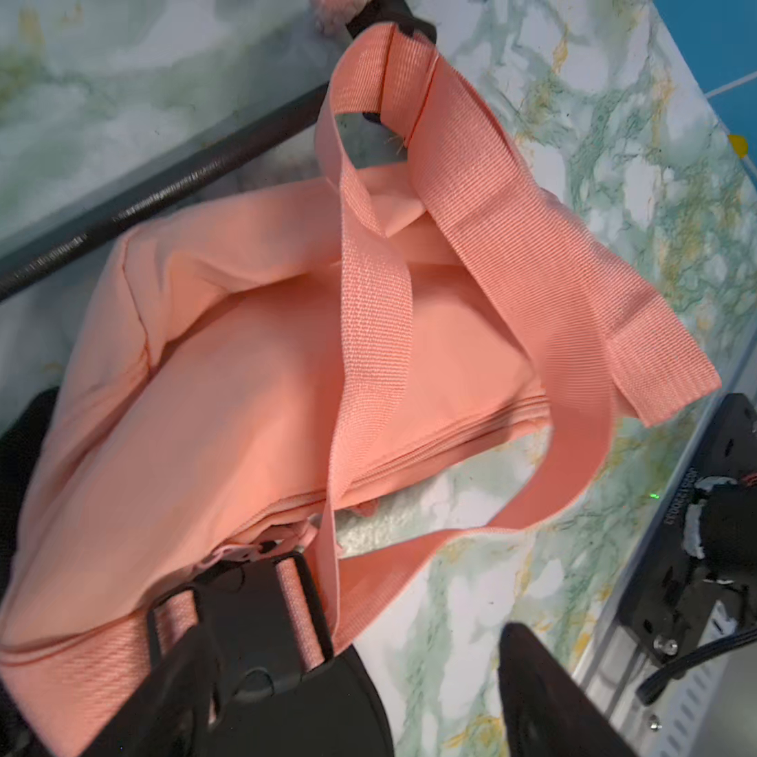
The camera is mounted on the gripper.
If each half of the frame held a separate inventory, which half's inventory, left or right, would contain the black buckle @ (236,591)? Left.
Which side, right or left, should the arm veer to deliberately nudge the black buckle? Left.
